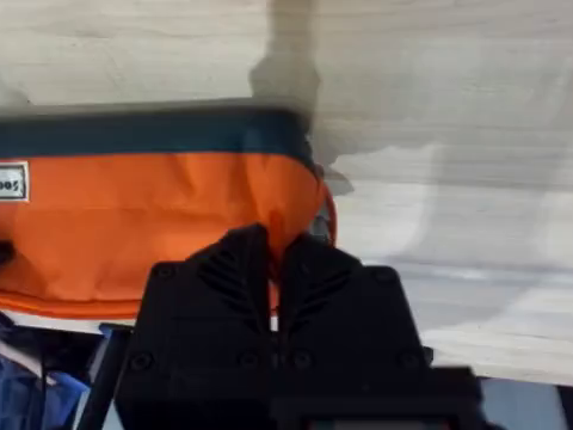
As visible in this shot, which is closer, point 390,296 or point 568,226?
point 390,296

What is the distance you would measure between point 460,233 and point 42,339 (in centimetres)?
163.5

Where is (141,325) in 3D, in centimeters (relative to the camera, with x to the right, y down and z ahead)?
(-4.1, 3.1, 12.1)

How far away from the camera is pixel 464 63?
0.187 meters

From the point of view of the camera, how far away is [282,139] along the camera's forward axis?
0.213 meters

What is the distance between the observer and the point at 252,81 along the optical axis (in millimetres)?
207

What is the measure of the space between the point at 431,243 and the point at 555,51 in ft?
0.481

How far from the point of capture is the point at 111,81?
216mm

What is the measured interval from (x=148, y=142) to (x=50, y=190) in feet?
0.190

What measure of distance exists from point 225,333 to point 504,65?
0.159 m

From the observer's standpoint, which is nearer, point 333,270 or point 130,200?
point 333,270

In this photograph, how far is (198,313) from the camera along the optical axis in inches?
4.97

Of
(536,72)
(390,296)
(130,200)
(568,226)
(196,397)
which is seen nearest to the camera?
(196,397)

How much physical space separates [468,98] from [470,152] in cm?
3.6

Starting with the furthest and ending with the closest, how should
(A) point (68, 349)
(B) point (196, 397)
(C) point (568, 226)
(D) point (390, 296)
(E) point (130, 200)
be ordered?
(A) point (68, 349) → (C) point (568, 226) → (E) point (130, 200) → (D) point (390, 296) → (B) point (196, 397)

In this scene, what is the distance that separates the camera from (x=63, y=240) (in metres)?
0.215

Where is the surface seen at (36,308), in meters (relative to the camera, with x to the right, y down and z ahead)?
(-0.120, 0.045, 0.206)

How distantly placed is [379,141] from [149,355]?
16.3 centimetres

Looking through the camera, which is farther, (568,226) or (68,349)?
(68,349)

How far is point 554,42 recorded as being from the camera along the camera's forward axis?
0.176 meters

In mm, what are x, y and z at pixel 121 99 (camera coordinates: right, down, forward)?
(-86, -60, 224)

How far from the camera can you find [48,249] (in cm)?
21.6

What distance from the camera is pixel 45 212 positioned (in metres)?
0.219
